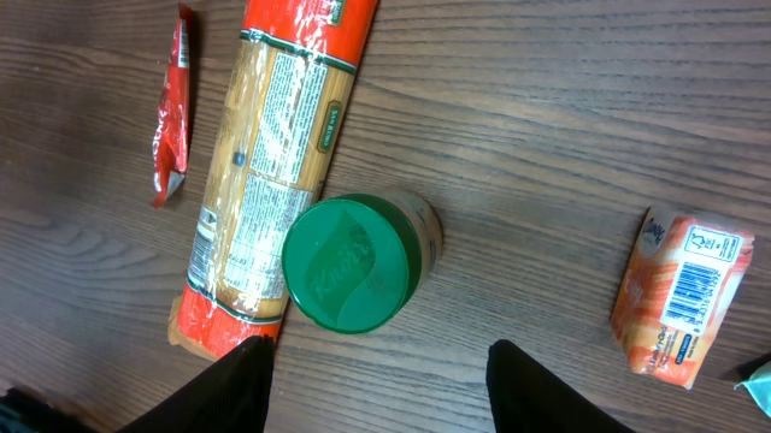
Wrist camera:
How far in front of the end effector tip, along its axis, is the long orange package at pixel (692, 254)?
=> 0.070 m
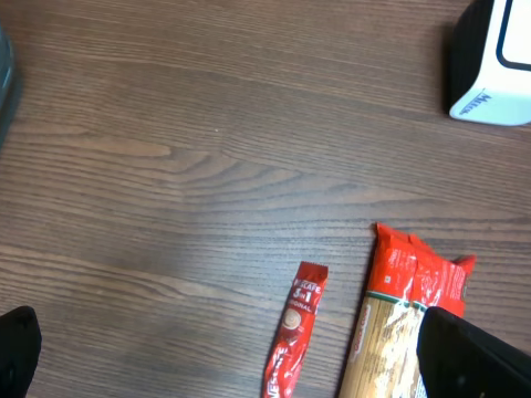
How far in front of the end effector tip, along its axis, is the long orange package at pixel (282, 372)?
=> 0.139 m
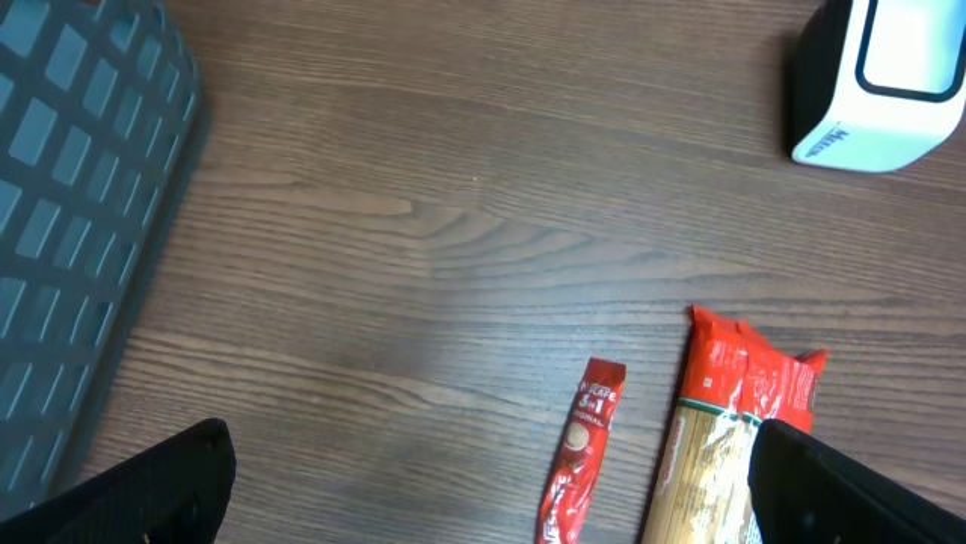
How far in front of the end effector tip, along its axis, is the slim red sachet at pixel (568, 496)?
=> 0.143 m
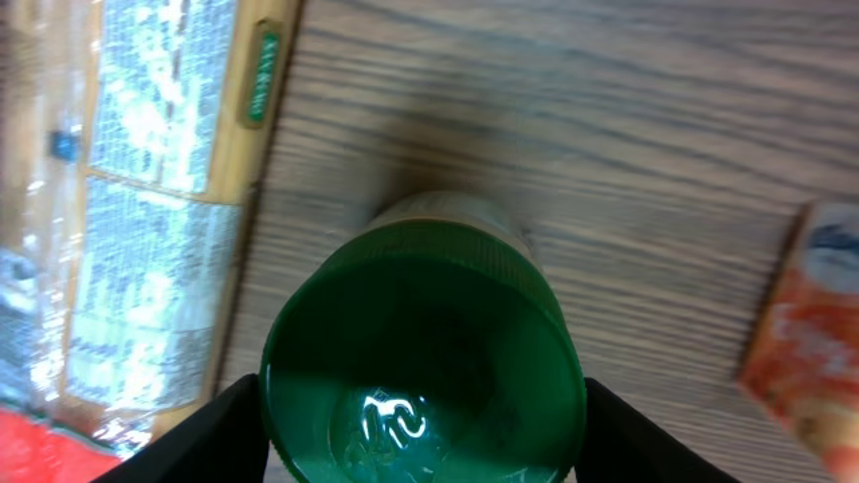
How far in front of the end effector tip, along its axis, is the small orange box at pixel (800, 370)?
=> 0.036 m
